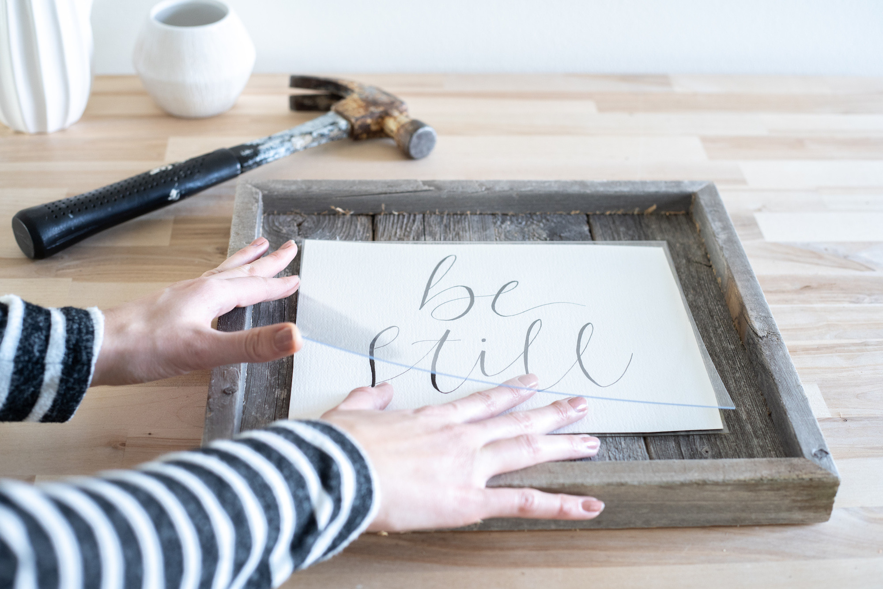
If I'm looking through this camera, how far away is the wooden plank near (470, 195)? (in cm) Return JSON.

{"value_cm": 70.4}

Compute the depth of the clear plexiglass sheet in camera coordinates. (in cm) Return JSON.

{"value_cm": 61.8}

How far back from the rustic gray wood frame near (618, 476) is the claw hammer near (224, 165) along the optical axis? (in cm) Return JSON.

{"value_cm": 20.7}

